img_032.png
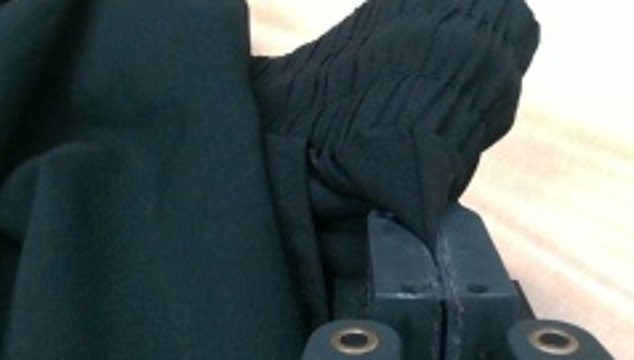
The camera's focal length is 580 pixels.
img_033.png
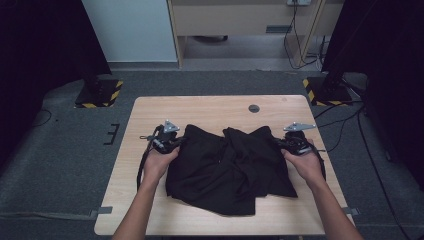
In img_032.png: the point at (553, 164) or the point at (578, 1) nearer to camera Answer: The point at (553, 164).
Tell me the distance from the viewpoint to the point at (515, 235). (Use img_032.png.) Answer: 182 millimeters.
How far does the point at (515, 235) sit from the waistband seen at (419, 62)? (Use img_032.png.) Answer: 79 millimeters.
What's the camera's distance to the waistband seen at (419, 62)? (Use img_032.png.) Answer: 130 millimeters.
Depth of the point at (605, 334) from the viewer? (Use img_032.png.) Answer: 159 millimeters.
